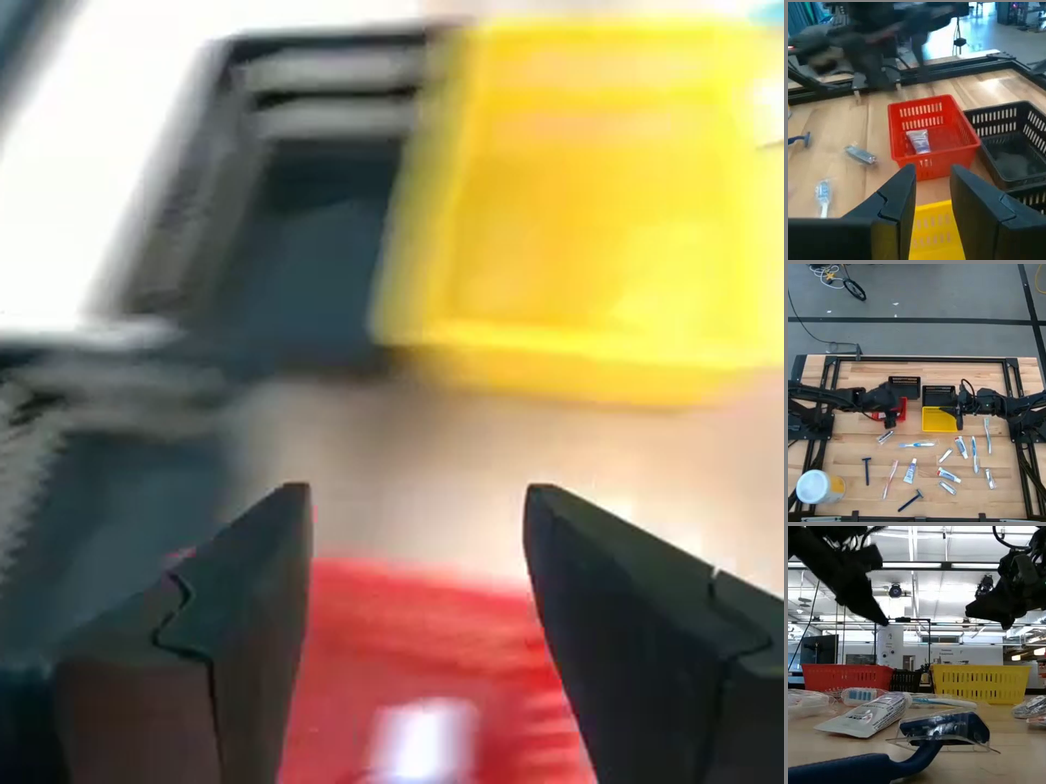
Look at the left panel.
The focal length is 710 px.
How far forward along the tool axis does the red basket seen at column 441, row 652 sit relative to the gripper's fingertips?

approximately 7.6 centimeters

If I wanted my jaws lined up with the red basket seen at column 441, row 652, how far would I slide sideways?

right: 1.4 centimeters

